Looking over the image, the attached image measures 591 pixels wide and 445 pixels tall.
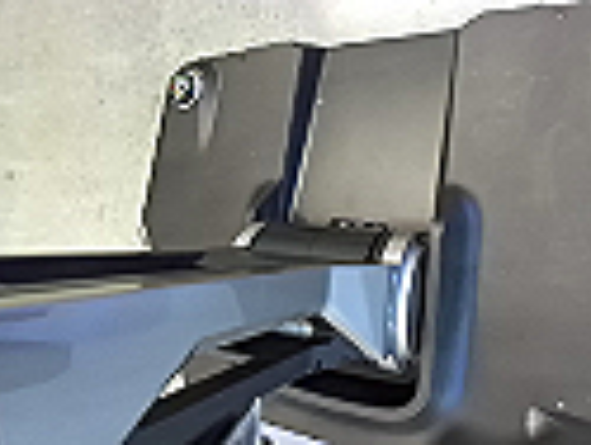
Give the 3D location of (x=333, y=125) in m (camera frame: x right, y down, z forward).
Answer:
(0.048, -0.122, 0.533)

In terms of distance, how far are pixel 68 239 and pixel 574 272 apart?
116.6 centimetres

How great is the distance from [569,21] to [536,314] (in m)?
0.271

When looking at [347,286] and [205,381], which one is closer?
[205,381]

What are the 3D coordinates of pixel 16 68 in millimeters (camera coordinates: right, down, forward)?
(-801, -445, 1309)

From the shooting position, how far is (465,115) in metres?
0.405

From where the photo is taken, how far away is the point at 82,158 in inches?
45.24

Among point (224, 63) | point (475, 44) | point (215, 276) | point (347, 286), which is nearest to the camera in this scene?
point (215, 276)

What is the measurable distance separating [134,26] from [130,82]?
138 millimetres

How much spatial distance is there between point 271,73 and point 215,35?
1.537 ft

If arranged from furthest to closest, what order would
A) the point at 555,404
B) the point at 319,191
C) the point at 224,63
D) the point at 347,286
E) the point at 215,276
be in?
the point at 224,63 > the point at 319,191 > the point at 555,404 > the point at 347,286 > the point at 215,276

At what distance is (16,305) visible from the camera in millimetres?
137

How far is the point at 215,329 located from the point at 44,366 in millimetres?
69

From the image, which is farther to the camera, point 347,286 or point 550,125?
point 550,125

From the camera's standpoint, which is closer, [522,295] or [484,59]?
[522,295]

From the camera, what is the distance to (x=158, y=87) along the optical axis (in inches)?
40.20

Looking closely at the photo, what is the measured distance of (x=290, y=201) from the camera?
1.726ft

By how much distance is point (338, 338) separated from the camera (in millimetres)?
310

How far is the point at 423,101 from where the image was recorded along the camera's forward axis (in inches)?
18.84

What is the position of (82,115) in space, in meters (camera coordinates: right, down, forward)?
(-0.545, -0.275, 1.154)

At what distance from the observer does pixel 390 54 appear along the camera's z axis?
522 mm

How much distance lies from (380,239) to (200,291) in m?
0.201

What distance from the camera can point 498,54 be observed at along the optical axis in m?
0.399
